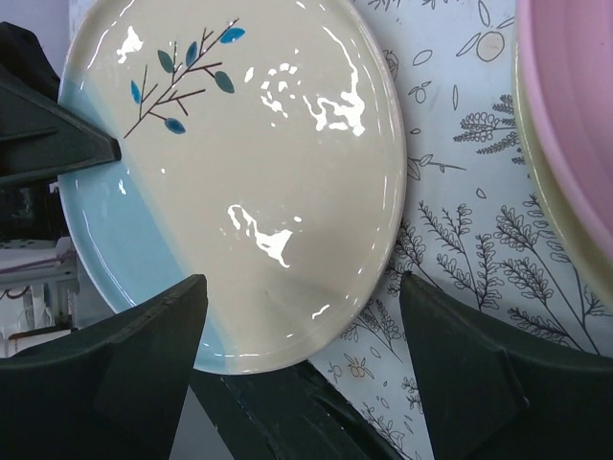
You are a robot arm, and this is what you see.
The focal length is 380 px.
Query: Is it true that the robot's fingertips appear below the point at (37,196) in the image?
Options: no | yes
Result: yes
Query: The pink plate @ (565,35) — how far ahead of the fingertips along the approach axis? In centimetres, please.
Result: 0.8 cm.
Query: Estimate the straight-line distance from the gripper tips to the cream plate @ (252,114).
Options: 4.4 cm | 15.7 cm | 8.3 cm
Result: 8.3 cm
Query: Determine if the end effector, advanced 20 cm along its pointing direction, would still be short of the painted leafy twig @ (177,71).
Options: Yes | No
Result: No
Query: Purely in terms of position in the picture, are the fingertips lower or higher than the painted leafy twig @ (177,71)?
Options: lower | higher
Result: lower
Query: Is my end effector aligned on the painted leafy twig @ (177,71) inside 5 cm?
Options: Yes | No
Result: No
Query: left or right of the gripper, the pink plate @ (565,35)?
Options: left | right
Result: right
